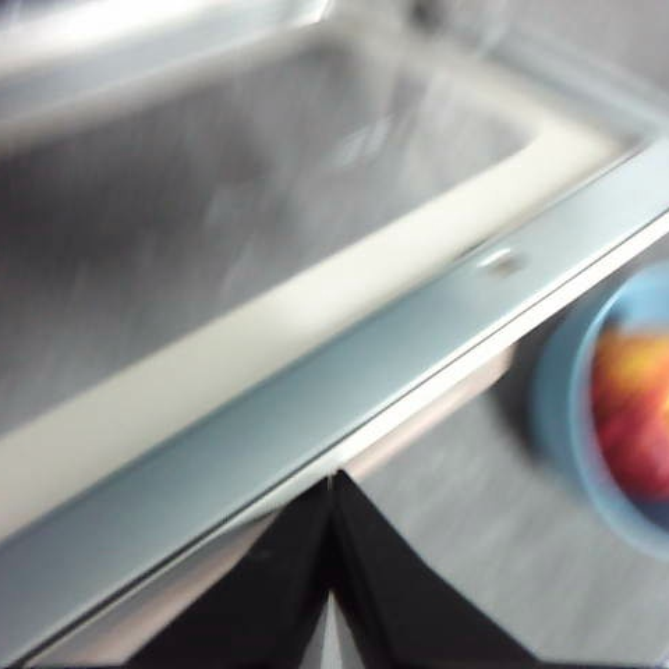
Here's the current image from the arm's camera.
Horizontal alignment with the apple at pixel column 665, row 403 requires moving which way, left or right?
right
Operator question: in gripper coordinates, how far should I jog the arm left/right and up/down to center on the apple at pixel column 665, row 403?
13.3 cm to the right, then 4.4 cm down
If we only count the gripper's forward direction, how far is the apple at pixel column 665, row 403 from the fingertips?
12.5 cm
